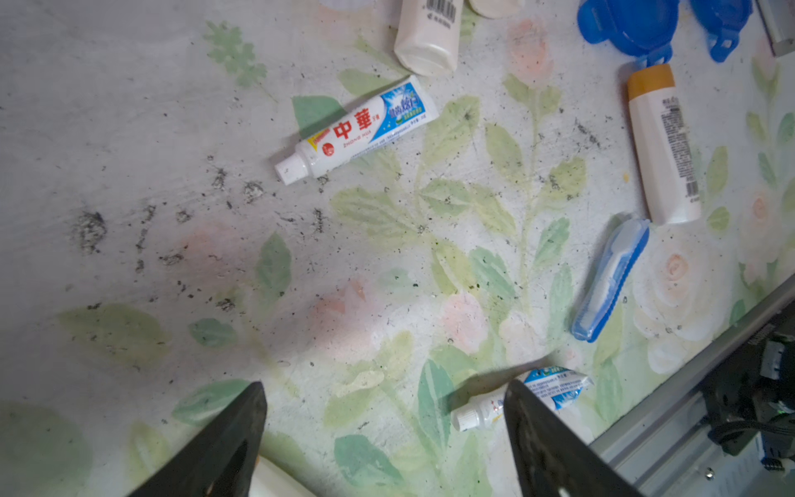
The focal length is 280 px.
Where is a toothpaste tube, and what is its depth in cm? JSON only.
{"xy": [401, 109], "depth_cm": 16.4}
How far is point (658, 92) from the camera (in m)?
0.22
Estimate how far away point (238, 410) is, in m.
0.08
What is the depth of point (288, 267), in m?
0.15
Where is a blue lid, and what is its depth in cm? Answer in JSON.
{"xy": [639, 25], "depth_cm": 23.2}
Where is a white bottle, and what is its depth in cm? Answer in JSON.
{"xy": [655, 112], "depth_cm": 21.7}
